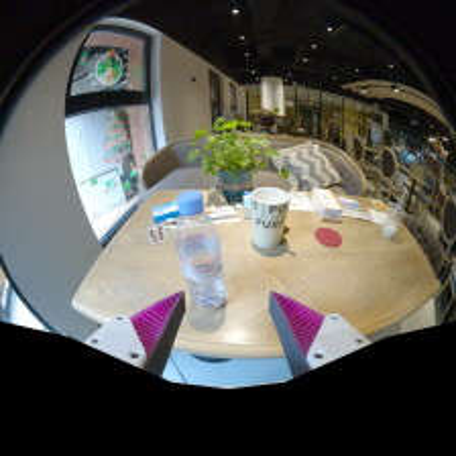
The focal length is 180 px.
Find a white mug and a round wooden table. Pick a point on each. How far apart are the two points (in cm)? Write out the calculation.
White mug: at (269, 216), depth ≈ 37.9 cm
Round wooden table: at (306, 279), depth ≈ 34.8 cm
Difference across the image ≈ 15.8 cm
Depth difference = 37.9 - 34.8 = 3.1 cm
Straight-line distance = √(difference across the image² + depth difference²) = √(15.8² + 3.1²) = 16.1 cm
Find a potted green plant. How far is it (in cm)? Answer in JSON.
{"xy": [235, 151], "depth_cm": 54.5}
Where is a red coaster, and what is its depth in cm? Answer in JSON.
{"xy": [328, 237], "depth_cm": 45.9}
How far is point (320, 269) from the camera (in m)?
0.37
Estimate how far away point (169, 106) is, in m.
1.62
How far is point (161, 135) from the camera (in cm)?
165.4
